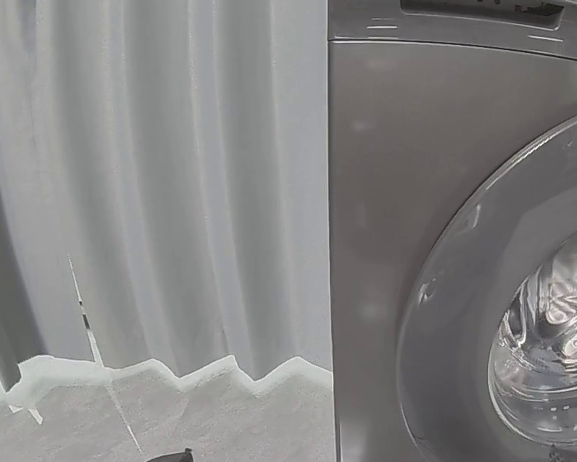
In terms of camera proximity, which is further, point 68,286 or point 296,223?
point 68,286

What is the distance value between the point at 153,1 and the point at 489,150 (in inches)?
31.08

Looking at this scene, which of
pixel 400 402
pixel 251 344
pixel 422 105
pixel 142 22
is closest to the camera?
pixel 422 105

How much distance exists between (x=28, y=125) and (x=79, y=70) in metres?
0.177

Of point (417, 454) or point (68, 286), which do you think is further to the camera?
point (68, 286)

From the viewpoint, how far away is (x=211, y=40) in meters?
0.743

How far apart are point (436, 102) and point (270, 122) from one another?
566mm

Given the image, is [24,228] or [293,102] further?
[24,228]

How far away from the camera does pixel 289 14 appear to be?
0.718 metres

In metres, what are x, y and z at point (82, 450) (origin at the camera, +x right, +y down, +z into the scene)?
(-0.497, 0.487, 0.753)

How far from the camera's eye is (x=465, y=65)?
0.792 ft

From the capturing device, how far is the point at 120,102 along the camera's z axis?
2.629 feet

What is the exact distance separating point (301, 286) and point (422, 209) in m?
0.600

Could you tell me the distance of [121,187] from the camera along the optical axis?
872 mm

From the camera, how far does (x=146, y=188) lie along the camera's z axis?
84.3 cm

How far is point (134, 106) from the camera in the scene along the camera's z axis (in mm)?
798

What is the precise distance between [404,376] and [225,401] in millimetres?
713

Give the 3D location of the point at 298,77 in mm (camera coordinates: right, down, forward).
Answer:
(13, -309, 740)

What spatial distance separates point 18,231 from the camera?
90.6 cm

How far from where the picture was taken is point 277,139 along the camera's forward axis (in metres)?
0.789

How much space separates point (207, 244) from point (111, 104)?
15.21 inches

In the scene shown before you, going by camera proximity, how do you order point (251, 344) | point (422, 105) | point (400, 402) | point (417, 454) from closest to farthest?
point (422, 105) < point (400, 402) < point (417, 454) < point (251, 344)

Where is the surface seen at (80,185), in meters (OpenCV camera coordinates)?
(-0.497, -0.113, 0.867)
